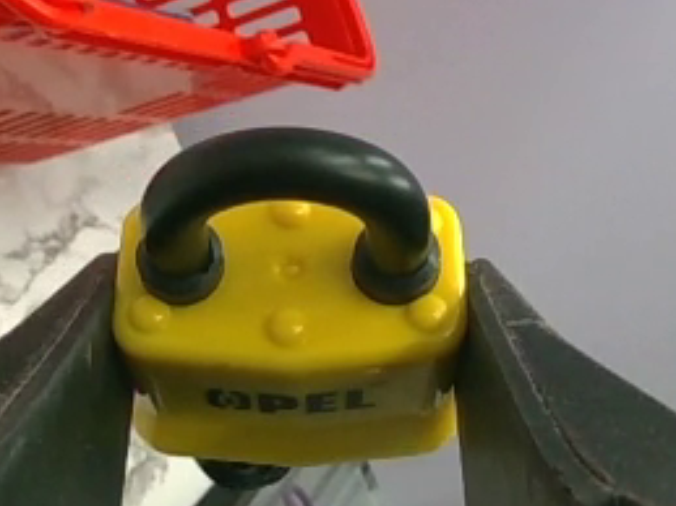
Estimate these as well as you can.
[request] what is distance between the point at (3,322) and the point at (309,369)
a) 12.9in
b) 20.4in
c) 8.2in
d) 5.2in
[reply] b
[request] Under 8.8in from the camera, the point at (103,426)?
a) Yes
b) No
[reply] a
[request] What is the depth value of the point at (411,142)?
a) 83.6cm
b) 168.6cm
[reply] a
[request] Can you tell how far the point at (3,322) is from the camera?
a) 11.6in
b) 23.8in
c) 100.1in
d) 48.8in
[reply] b
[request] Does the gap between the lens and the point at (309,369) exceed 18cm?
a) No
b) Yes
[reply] a
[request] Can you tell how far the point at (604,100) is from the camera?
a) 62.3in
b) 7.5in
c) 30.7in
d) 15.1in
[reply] c
